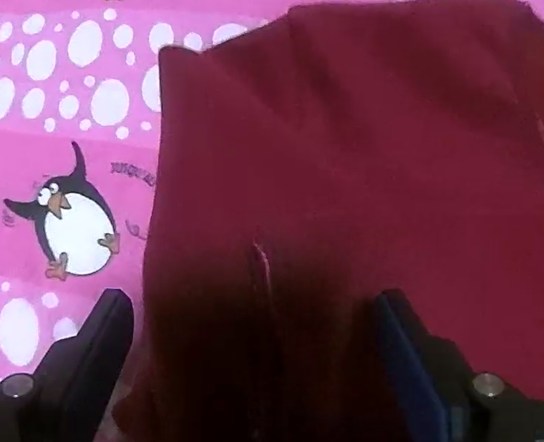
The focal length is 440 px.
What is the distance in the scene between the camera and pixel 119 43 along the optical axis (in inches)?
7.39

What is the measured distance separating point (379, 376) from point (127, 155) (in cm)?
13.3

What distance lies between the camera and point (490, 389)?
77mm

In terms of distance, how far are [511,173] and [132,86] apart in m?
0.174

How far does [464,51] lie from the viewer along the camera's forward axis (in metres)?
0.172

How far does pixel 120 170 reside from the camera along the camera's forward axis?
17.7 cm

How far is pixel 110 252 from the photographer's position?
0.163 m

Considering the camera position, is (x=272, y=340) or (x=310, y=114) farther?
(x=310, y=114)

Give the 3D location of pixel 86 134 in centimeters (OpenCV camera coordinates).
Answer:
(-8.2, -3.7, 18.0)

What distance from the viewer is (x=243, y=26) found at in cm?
18.8

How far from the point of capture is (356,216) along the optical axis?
146mm

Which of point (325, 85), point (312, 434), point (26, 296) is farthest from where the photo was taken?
point (325, 85)

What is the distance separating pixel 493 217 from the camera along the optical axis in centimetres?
15.9

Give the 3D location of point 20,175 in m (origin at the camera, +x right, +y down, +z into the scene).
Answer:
(-0.110, -0.018, 0.169)

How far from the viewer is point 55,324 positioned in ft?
0.482

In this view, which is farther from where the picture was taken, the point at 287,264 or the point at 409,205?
the point at 409,205

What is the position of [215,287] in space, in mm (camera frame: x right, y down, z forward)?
(-17, 21, 134)

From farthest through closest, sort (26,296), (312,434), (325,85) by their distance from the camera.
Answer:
(325,85) → (26,296) → (312,434)

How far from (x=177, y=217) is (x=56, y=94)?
0.098 meters

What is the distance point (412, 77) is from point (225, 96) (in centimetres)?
8.2

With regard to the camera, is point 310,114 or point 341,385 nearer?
point 341,385

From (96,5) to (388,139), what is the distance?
154mm

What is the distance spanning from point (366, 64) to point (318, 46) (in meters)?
0.022
